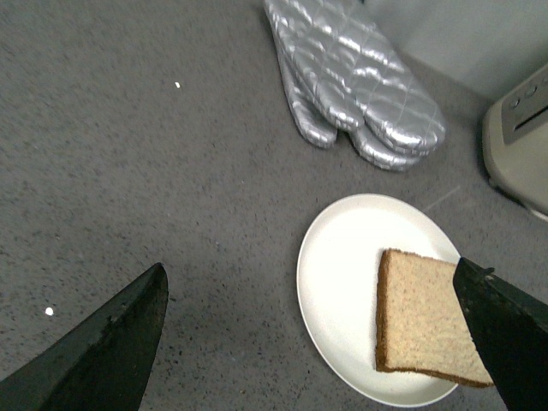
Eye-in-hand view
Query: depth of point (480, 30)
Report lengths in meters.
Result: 0.458 m.
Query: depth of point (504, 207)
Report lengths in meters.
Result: 0.430 m.
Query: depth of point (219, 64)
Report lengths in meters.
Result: 0.382 m.
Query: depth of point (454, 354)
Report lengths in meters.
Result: 0.287 m.
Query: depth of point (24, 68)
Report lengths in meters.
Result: 0.302 m.
